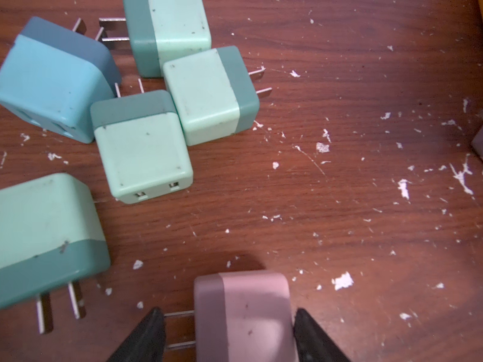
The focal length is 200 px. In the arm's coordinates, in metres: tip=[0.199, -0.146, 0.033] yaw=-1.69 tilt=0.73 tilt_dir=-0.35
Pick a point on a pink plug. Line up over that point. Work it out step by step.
Pink plug: at (245, 306)
Going straight down, the gripper lands at: (226, 312)
Error right in the picture ≈ 0.007 m
Error up in the picture ≈ 0.004 m
Picture right, in the arm's axes = (cos(yaw), sin(yaw)) = (cos(-1.69), sin(-1.69)) = (-0.119, -0.993)
Picture up, in the arm's axes = (-sin(yaw), cos(yaw)) = (0.993, -0.119)
Move = error right · picture right + error up · picture up = 0.007 · (-0.119, -0.993) + 0.004 · (0.993, -0.119) = (0.003, -0.007) m
Target = tip + move = (0.199, -0.146) + (0.003, -0.007) = (0.202, -0.153) m
Length of the move = √(0.003² + (-0.007)²) = 0.008 m
Lined up before the move (within 0.02 m)? 0.008 < 0.02, so yes
